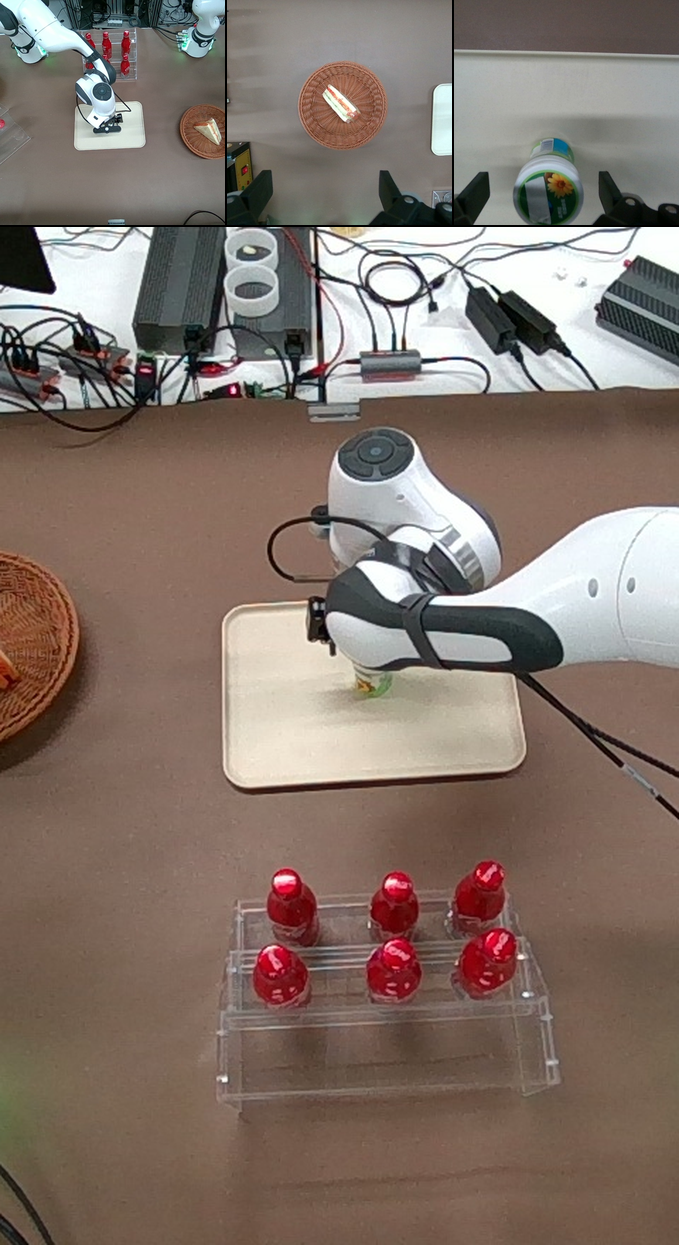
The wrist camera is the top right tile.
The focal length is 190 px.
Getting the TCP in line with the tray at (458, 113) takes 4.1 in left and 1.6 in up.
Depth-wise, along the approach, the tray at (458, 113) lies in front of the fingers by 2.6 in.
